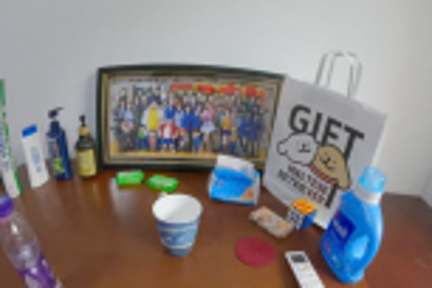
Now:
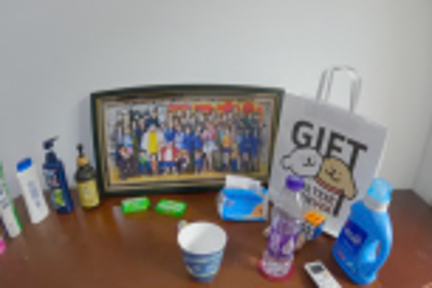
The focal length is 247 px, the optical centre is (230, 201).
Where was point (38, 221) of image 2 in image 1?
[37, 186]
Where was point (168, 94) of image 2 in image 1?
[171, 73]
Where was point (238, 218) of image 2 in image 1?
[227, 199]
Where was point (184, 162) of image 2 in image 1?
[182, 140]
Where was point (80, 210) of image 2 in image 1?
[78, 178]
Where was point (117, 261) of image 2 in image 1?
[100, 227]
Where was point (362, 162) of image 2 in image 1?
[358, 150]
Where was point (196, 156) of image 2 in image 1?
[193, 135]
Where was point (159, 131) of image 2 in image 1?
[160, 108]
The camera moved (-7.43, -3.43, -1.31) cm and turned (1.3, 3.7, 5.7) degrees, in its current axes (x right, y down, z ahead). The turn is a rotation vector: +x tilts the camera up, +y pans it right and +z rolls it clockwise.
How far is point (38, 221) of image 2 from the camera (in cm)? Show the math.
In image 1: (37, 186)
Lens distortion: too large to triangulate
Depth ≈ 59.5 cm
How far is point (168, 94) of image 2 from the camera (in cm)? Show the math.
In image 1: (171, 73)
Lens distortion: too large to triangulate
Depth ≈ 67.1 cm
